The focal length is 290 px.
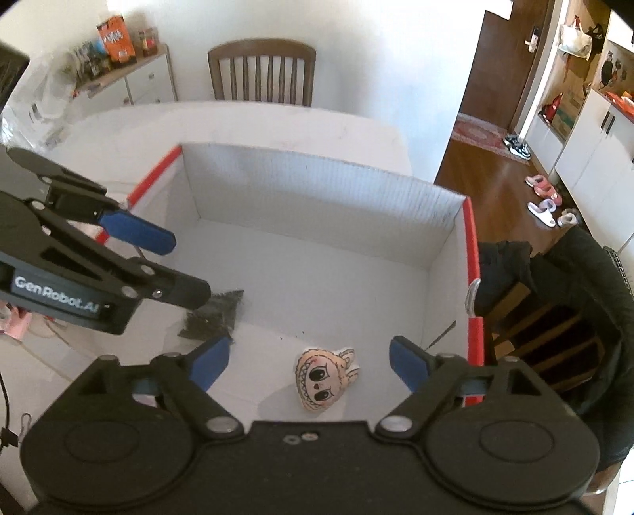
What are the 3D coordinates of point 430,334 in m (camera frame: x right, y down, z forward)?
(0.102, 0.054, 0.233)

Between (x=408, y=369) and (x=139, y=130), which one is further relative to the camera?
(x=139, y=130)

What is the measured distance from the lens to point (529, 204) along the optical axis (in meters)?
1.571

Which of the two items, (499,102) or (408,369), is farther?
(499,102)

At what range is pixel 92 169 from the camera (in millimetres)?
418

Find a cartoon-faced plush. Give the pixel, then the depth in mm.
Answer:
[325,379], 205 mm

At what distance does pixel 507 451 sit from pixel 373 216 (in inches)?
9.70

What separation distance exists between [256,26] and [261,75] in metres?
0.227

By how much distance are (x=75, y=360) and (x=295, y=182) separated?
29.4 centimetres

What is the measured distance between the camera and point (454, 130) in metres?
2.072

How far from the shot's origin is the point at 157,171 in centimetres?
23.5

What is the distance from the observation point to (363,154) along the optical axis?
434mm

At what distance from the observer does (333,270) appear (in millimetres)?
301

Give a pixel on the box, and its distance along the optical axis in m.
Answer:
(473, 254), 0.186 m

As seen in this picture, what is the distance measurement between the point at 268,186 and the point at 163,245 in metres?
0.125

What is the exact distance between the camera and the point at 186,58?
993 mm

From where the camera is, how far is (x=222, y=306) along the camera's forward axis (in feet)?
0.812

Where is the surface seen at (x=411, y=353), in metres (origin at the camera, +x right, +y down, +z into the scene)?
(0.041, 0.034, 0.114)
